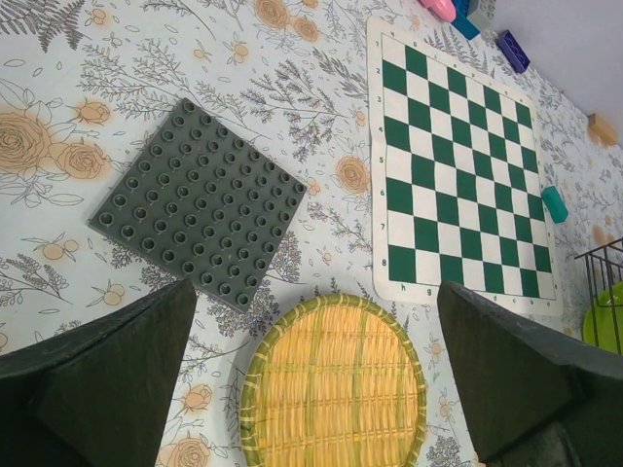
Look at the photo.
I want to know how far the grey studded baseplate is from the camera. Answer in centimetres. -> 31.7 centimeters.
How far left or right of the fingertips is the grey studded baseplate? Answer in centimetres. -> 9.0 centimeters left.
